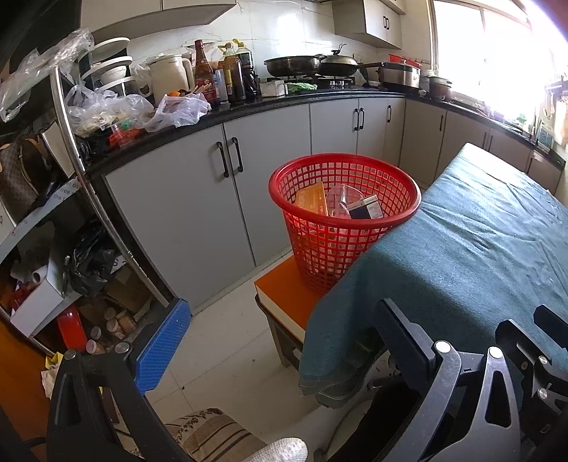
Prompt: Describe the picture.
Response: A gripper's view of a kitchen with pale cabinets, a dark counter holding pans and bottles, a cloth-covered table, a plastic basket with a few packages in it, and cluttered shelves on the left.

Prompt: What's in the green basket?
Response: The basket is red, not green, and it holds a few small packages.

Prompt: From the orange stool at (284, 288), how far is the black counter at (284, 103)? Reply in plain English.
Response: Taking depth into account, the orange stool at (284, 288) and the black counter at (284, 103) are 26in apart.

